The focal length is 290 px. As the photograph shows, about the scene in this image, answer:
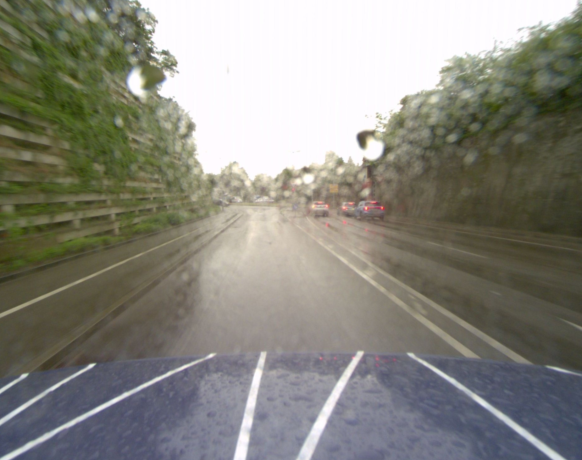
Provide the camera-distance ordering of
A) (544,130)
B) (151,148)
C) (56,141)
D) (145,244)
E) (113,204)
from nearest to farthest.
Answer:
(56,141)
(145,244)
(113,204)
(544,130)
(151,148)

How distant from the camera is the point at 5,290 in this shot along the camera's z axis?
482 cm

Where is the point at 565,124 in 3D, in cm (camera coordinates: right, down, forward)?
(1016, -401, 1152)

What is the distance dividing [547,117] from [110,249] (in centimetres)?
1719

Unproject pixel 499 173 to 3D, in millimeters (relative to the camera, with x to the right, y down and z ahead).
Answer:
(9732, -2725, 14403)

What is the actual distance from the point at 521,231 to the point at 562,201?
6.18ft

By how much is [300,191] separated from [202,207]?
41.2 meters

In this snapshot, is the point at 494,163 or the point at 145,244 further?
the point at 494,163

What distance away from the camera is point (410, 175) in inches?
966

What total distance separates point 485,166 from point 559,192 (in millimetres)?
4617

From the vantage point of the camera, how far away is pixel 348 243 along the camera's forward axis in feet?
36.9

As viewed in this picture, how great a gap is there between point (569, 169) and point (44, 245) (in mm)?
16576

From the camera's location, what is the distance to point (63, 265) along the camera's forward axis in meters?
6.38

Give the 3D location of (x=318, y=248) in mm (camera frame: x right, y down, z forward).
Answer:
(884, 609, 10211)

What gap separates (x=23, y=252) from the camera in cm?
601

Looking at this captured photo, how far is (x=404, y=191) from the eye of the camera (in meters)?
25.1

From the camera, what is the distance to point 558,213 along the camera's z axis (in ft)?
36.7

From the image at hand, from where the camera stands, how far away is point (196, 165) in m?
32.4

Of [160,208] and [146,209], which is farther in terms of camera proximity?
[160,208]

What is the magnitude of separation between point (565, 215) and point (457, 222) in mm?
6204

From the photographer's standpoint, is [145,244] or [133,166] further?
[133,166]

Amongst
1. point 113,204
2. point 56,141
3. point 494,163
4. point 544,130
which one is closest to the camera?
point 56,141

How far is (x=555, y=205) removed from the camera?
1138 cm
